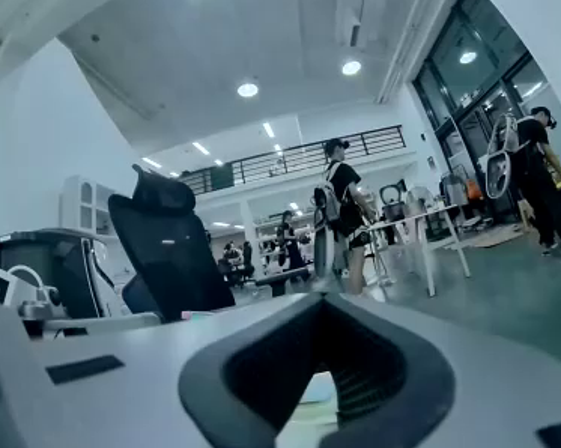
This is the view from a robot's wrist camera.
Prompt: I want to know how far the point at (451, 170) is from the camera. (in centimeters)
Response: 437.9 centimeters

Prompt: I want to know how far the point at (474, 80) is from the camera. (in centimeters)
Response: 276.8 centimeters

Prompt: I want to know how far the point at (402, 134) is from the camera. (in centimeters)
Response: 579.6 centimeters

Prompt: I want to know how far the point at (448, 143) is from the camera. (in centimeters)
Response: 431.8 centimeters

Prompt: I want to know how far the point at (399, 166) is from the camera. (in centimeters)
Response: 577.0 centimeters

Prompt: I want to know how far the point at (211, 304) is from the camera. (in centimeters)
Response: 87.4 centimeters

